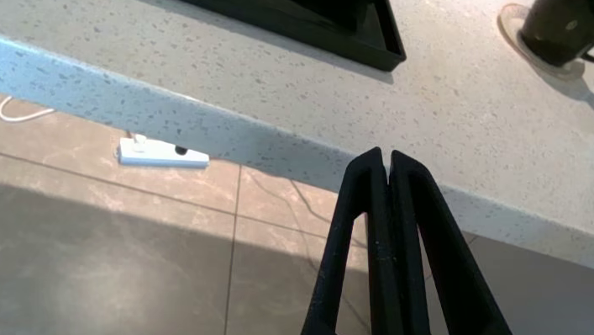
Q1. I want to know how far the spot at pixel (242, 181) is from the camera. [cm] Leave out the unit.
A1. 143.2

Q2. the depth at the spot at pixel (354, 146) in cm? Leave out the unit.
A2. 36.9

Q3. the depth at the spot at pixel (524, 73) in cm? Leave out the unit.
A3. 55.1

